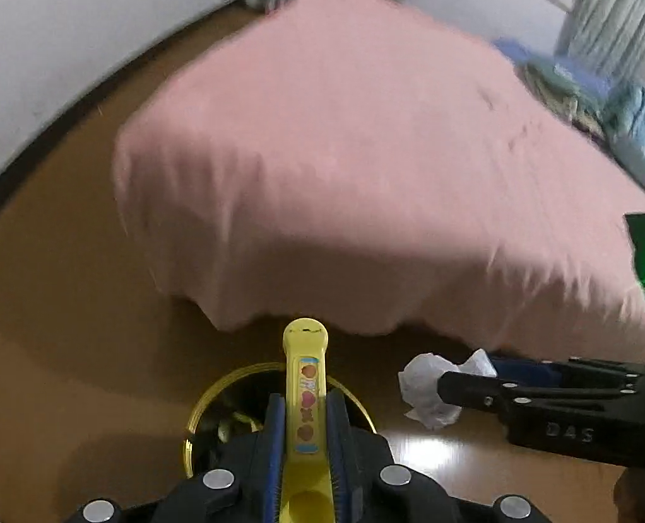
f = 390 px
What's the camera depth reading for the point at 284,229?
A. 86.6 centimetres
B. 45.0 centimetres
B. 45.0 centimetres
What is the direct line distance between the point at 279,280 and the point at 284,229?
A. 3.2 centimetres
B. 13.4 centimetres
C. 8.3 centimetres
D. 5.2 centimetres
C. 8.3 centimetres
which one is more distant the point at 305,128 or the point at 510,394
A. the point at 510,394
B. the point at 305,128
B. the point at 305,128
Quick one: depth of the point at 7,471?
A. 14.2 centimetres
B. 43.0 centimetres
C. 74.9 centimetres
D. 24.7 centimetres
B. 43.0 centimetres
How distant is the point at 510,394 from the point at 305,128?
A. 190.9 centimetres
B. 46.9 centimetres
C. 94.6 centimetres
B. 46.9 centimetres
Need depth of the point at 279,280 from the camera.
A. 23.3 centimetres
B. 50.4 centimetres
B. 50.4 centimetres
Could you estimate how far the point at 451,487 is from the camera?
A. 68.2 centimetres
B. 8.1 centimetres
C. 33.6 centimetres
D. 16.5 centimetres
A. 68.2 centimetres
